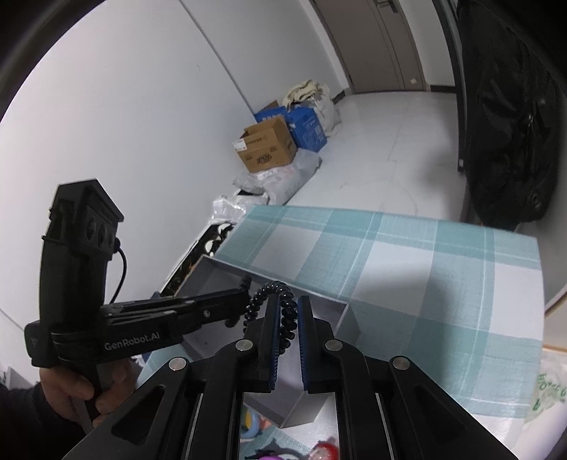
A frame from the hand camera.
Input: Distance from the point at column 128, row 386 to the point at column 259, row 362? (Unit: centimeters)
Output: Around 12.9cm
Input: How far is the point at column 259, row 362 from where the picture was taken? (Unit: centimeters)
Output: Around 7.2cm
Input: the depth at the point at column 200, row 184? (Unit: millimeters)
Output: Around 1031mm
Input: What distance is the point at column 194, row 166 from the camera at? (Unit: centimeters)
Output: Around 97.8cm
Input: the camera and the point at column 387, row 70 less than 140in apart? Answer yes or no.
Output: Yes
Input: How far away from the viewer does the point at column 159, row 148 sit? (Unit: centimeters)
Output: Around 81.0cm
